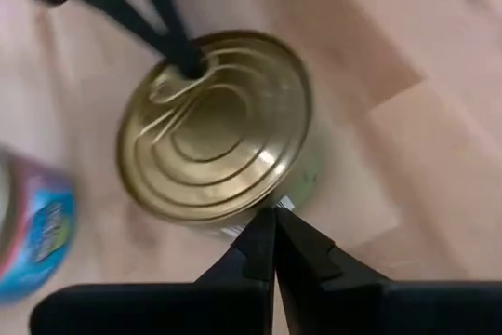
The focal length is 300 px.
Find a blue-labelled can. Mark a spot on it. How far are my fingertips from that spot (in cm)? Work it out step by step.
Where the fingertips would meet: pixel (276, 220), depth ≈ 10.9 cm
Blue-labelled can: pixel (0, 223), depth ≈ 13.0 cm
Forward = object depth - fingertip depth = 13.0 - 10.9 = 2.1 cm
Right of the fingertips ≈ -11.8 cm
Down from the fingertips ≈ 0.5 cm
Straight-line distance = √(forward² + right² + down²) = √(2.1² + (-11.8)² + 0.5²) = 12.0 cm
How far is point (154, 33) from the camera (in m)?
0.138
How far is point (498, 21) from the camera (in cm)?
13.3
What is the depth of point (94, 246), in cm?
16.1
